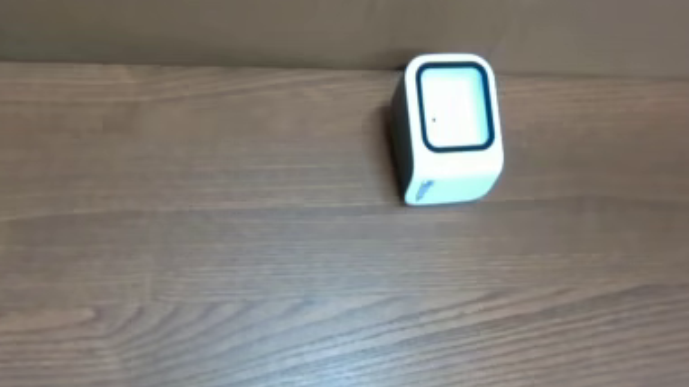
Prompt: At what distance from the camera does the spot at pixel [164, 121] appear?
Response: Roughly 568 millimetres.

Prompt: At what distance from the camera does the spot at pixel [637, 180] appear?
Response: Roughly 658 millimetres.

Prompt: At what distance from the camera does the spot at pixel [527, 72] appear?
Response: Roughly 697 millimetres.

Prompt: At what distance from the camera does the spot at pixel [463, 261] appear?
Response: Roughly 566 millimetres.

Prompt: At what distance from the camera does the spot at pixel [402, 362] appear?
Response: Roughly 507 millimetres.

Prompt: At what distance from the camera does the spot at pixel [646, 159] appear?
Response: Roughly 674 millimetres.

